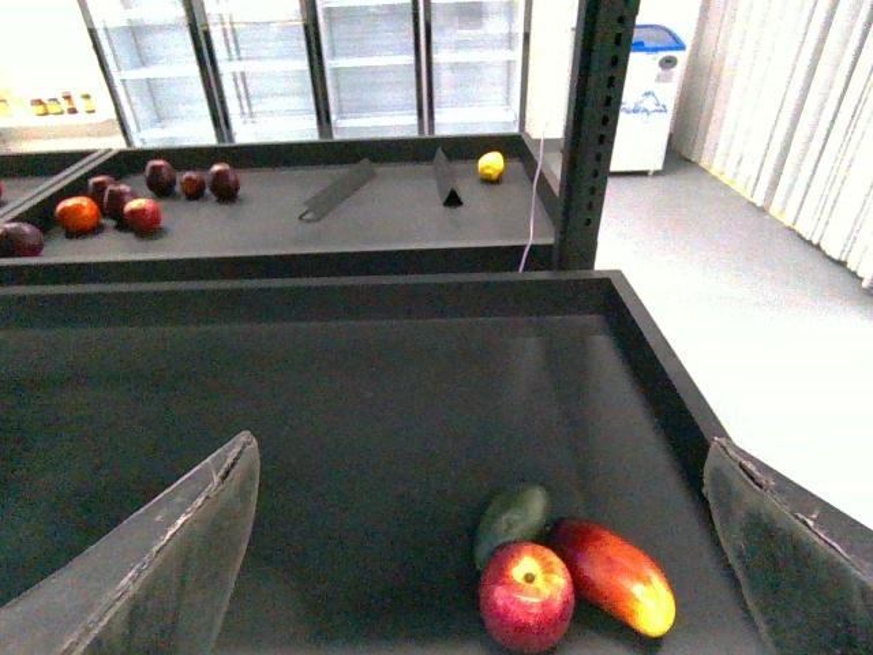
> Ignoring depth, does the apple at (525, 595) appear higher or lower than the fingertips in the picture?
In the picture, the apple at (525, 595) appears lower than the fingertips.
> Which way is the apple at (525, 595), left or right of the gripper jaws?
Right.
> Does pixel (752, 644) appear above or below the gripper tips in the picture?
Pixel (752, 644) appears below the gripper tips in the picture.
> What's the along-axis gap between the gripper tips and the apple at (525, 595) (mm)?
193 millimeters ahead.
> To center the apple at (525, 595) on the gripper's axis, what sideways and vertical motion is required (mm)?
You'd move 62 millimeters to the right and 327 millimeters down.
